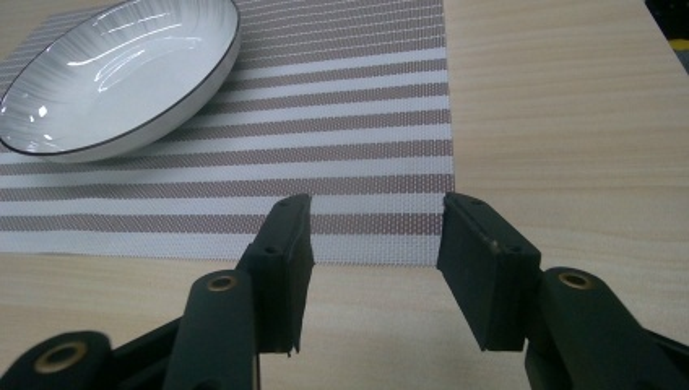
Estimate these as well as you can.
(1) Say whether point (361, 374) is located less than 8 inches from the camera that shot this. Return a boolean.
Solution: true
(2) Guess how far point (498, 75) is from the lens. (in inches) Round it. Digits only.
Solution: 8
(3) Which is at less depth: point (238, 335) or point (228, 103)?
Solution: point (238, 335)
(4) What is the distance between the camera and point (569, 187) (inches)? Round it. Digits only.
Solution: 6
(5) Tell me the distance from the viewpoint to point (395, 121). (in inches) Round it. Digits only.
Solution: 8
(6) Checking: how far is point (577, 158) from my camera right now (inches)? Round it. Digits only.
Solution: 7
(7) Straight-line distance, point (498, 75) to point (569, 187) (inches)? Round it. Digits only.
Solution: 3
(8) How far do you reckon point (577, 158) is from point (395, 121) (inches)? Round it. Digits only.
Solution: 4
